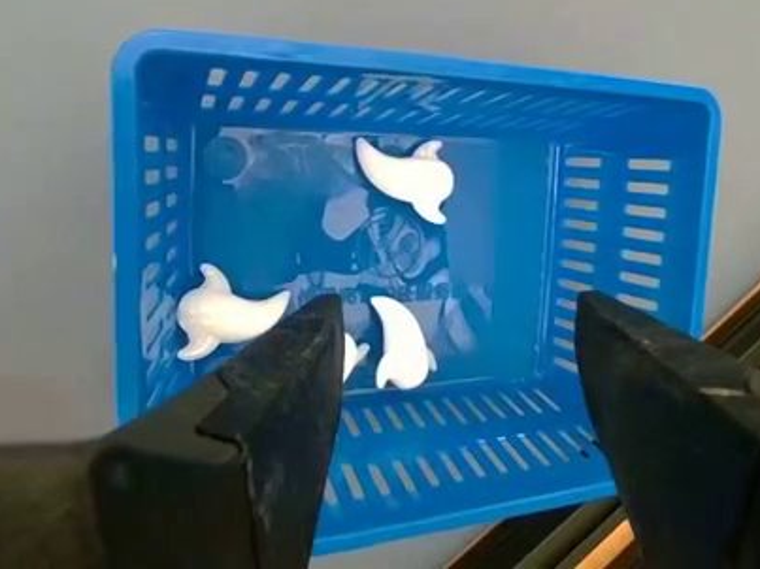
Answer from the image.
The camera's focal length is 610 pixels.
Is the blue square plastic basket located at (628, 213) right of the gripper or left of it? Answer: Right.
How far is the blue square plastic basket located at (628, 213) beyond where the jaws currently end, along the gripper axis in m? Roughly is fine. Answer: About 0.09 metres.
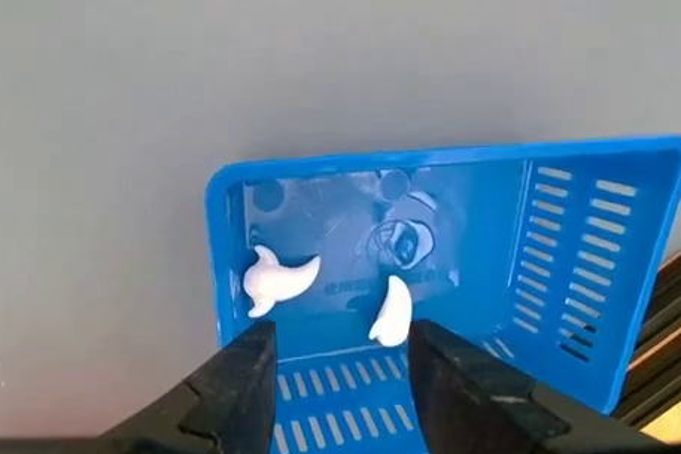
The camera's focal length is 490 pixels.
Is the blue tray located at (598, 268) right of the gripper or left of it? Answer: Right.
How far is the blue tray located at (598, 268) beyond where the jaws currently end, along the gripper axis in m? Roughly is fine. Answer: About 0.08 metres.
